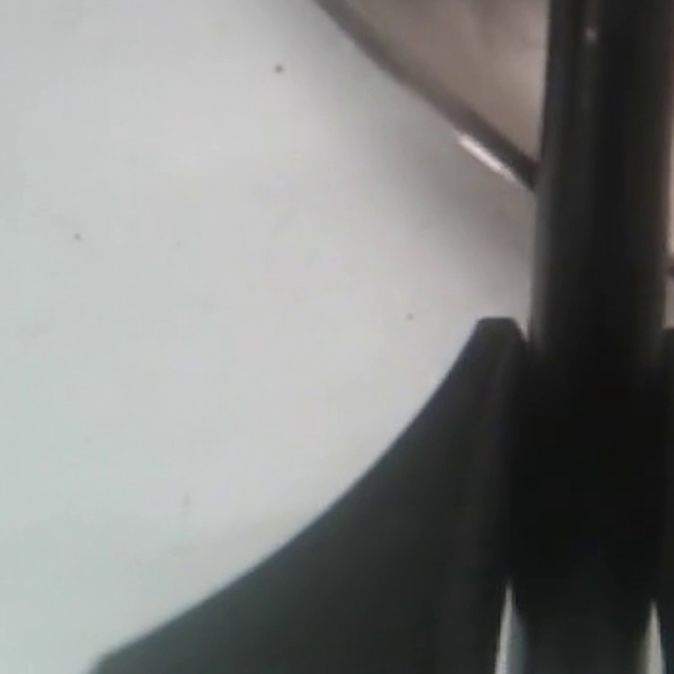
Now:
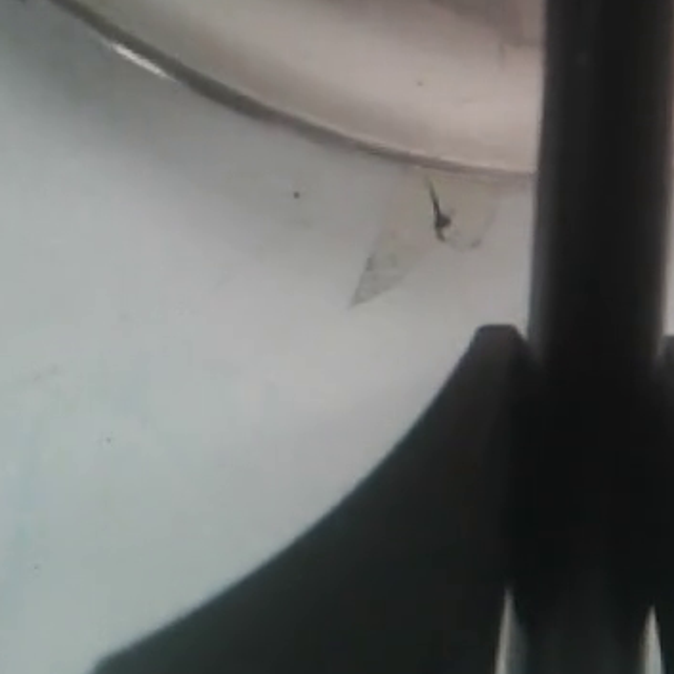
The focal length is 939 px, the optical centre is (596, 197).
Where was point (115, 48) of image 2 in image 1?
hidden
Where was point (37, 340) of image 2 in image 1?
hidden
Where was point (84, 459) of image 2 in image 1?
hidden
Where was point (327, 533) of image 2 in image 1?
on the gripper
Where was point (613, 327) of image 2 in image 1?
moved
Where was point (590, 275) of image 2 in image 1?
moved
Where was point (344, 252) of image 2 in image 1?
out of view
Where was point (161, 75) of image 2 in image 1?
hidden
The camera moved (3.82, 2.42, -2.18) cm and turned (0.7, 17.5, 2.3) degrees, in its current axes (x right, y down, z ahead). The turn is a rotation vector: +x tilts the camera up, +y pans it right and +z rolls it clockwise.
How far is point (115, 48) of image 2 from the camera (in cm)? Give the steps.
In image 1: hidden, so can't triangulate
Depth ≈ 14.7 cm
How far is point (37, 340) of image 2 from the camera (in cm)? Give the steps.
In image 1: hidden, so can't triangulate
Depth ≈ 16.1 cm
